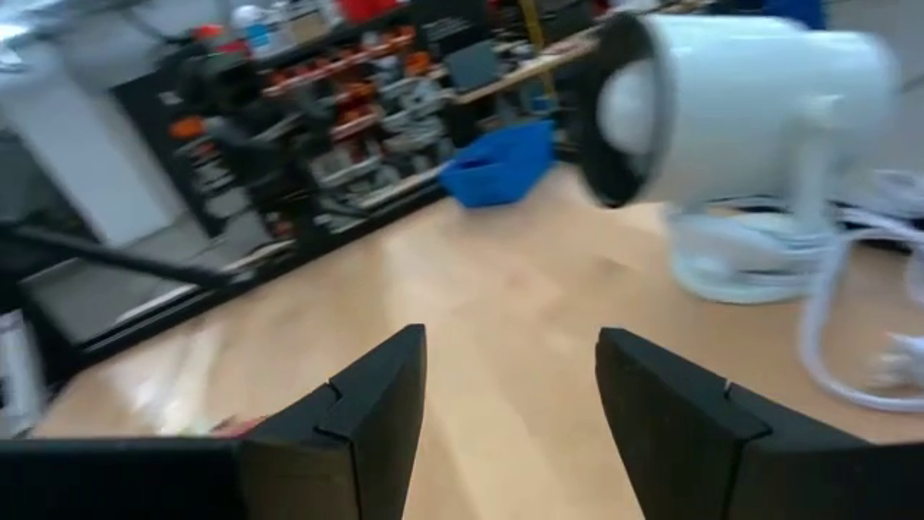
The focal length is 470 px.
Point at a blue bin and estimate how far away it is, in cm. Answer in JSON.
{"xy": [498, 166], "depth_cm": 56.3}
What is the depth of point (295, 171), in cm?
62.7
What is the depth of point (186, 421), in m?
0.419
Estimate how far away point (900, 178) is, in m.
0.280
